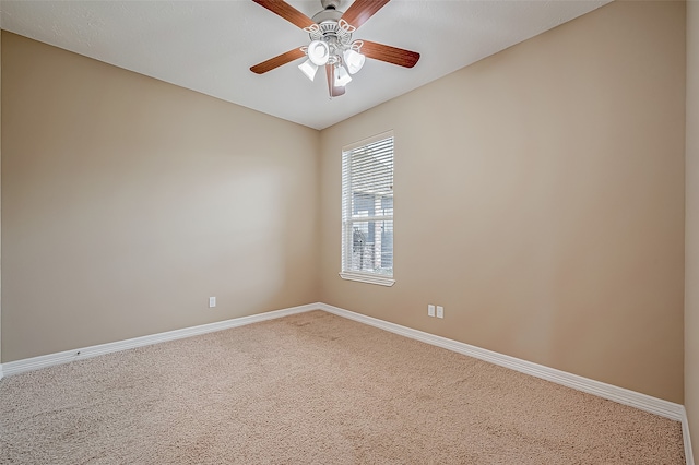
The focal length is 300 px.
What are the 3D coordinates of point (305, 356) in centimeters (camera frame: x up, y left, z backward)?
(-116, 41, -281)

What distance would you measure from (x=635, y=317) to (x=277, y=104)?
153 inches

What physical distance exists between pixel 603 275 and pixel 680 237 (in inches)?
17.8

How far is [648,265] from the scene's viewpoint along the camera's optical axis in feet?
6.33

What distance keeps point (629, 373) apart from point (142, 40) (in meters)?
4.40

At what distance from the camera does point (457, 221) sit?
295 cm

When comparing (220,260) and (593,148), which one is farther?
(220,260)

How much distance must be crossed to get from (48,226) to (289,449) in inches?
108

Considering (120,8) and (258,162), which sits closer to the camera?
(120,8)

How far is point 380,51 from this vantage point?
213cm

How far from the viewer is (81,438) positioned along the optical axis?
1.66m

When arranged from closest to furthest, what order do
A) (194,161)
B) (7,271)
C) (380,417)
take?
(380,417) < (7,271) < (194,161)

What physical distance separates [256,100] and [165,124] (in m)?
1.03

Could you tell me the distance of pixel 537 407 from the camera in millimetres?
1972

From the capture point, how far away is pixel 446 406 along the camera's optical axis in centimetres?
199

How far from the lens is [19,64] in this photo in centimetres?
245

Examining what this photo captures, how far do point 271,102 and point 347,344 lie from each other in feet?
9.63

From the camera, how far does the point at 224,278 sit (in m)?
3.62

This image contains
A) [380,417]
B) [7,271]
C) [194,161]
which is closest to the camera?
[380,417]

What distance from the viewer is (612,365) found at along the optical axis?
2059 millimetres

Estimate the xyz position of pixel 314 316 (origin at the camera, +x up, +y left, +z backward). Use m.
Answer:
(-1.16, 0.49, -4.16)

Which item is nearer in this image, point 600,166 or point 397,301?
point 600,166

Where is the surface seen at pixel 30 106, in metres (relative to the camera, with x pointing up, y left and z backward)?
(1.05, 2.65, -2.50)
